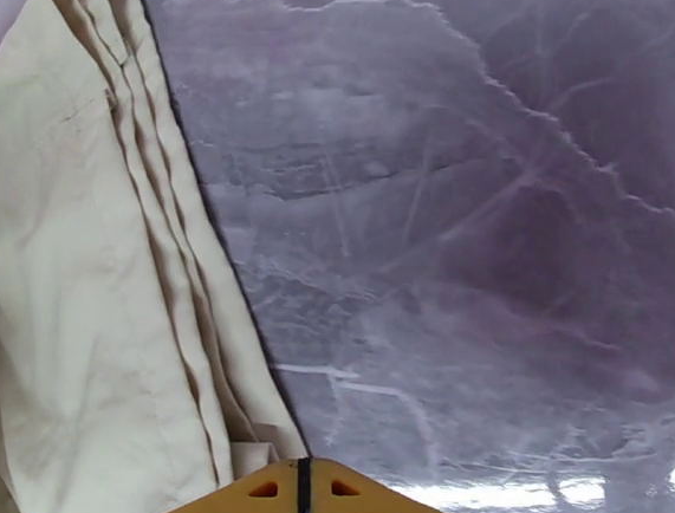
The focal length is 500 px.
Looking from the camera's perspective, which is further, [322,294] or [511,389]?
[322,294]

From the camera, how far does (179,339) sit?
156mm

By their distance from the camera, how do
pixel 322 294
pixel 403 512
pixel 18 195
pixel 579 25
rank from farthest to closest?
pixel 18 195, pixel 322 294, pixel 579 25, pixel 403 512

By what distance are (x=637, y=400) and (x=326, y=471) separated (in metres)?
0.079

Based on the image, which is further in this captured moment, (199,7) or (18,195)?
(18,195)

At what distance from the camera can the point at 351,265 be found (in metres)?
0.136

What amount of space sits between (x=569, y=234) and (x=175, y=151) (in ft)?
0.410

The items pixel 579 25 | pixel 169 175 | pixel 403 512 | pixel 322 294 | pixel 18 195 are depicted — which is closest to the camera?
pixel 403 512

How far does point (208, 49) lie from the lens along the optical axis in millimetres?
151

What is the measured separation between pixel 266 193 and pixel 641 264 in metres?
0.105

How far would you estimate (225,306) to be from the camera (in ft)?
0.514

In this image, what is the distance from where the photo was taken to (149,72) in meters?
0.163

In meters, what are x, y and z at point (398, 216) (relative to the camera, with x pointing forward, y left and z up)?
(0.128, -0.016, 0.010)

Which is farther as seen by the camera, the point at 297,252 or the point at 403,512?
the point at 297,252

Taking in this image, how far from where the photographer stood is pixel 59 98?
0.556 ft

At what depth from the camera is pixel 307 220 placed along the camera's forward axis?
5.52 inches

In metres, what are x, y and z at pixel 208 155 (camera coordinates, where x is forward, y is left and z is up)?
(0.155, 0.041, 0.032)

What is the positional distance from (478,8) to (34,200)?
0.599 ft

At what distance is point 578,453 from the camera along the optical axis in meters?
0.110

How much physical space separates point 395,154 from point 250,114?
0.049m

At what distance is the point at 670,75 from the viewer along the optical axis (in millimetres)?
92

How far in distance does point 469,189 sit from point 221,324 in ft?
0.291

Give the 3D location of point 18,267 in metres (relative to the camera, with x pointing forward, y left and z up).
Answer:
(0.188, 0.141, -0.007)
